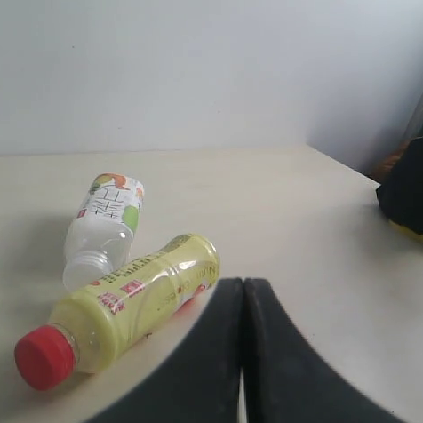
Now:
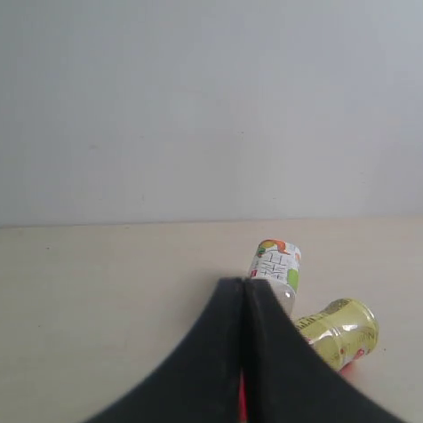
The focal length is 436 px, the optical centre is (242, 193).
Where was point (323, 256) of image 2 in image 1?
[172, 190]
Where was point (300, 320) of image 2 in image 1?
[133, 262]
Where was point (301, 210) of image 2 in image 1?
[151, 141]
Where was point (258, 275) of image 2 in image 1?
[86, 216]
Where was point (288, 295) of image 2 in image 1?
[123, 235]
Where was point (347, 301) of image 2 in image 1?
[188, 237]
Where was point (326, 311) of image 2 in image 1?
[165, 249]
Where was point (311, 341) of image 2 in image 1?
[142, 285]
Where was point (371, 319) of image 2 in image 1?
[213, 253]
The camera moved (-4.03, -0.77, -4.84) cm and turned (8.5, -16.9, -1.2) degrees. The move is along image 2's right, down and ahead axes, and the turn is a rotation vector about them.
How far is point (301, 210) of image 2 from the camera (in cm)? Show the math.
In image 1: (151, 141)
Lens distortion: small
Corrected for the turn = (151, 141) rotated by (-8.5, 16.9, 1.2) degrees = (282, 206)
Shift in x = 282 - 301 = -19 px
Pixels from centre = 282 - 242 = 40 px
Depth = (focal length * move right - pixels from centre * move ahead) / shift = (436 * (-4.03) - 40 * (-4.84)) / (-19) = (-1757.08 - (-193.6)) / (-19) = -1563.48 / (-19) = 82.3 cm
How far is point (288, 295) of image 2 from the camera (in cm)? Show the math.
In image 1: (123, 235)
Lens distortion: small
Corrected for the turn = (123, 235) rotated by (-8.5, 16.9, 1.2) degrees = (252, 298)
Shift in x = 252 - 288 = -36 px
Pixels from centre = 252 - 242 = 10 px
Depth = (focal length * move right - pixels from centre * move ahead) / shift = (436 * (-4.03) - 10 * (-4.84)) / (-36) = (-1757.08 - (-48.4)) / (-36) = -1708.68 / (-36) = 47.5 cm
